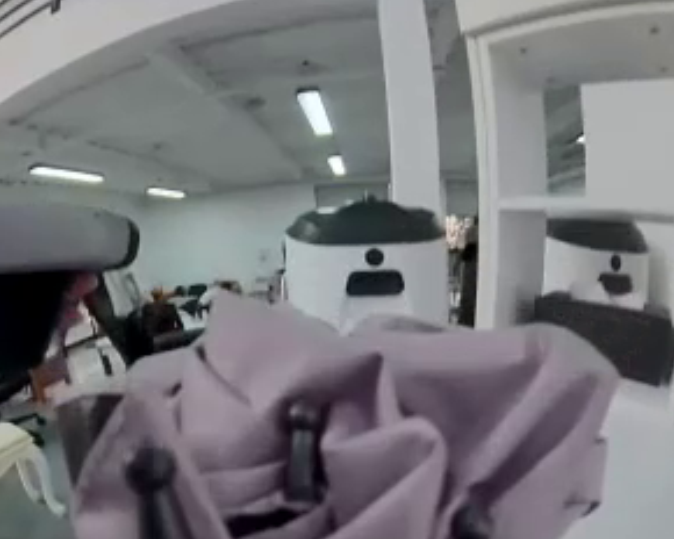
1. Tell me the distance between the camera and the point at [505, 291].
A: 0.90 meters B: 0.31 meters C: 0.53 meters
C
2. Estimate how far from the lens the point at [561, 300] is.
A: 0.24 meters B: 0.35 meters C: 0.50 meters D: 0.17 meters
C
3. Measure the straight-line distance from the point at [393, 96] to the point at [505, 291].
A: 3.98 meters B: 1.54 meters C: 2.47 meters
B
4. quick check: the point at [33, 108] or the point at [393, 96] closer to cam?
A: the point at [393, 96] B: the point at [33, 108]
A
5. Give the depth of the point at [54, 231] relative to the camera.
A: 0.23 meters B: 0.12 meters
B
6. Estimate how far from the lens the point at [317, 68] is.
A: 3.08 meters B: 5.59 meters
A
